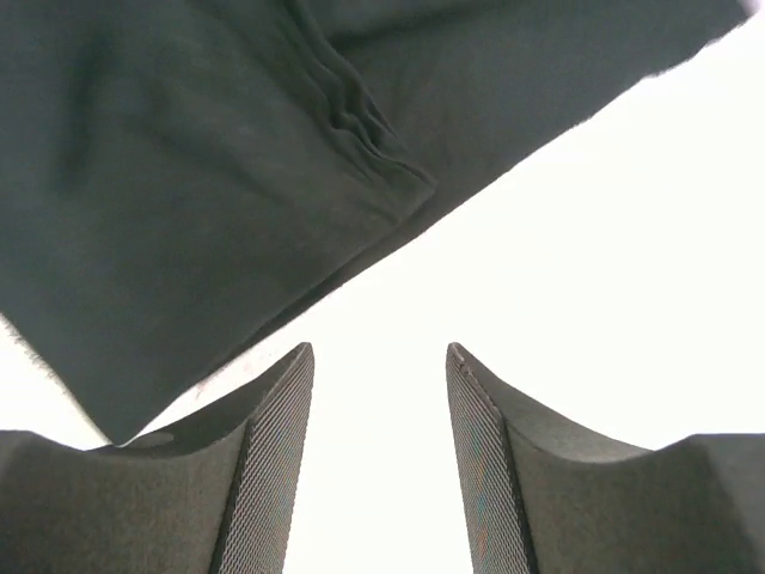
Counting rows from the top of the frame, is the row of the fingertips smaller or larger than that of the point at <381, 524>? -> Smaller.
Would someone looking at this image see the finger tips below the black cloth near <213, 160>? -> Yes.
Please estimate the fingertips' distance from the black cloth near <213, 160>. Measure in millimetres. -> 141mm.
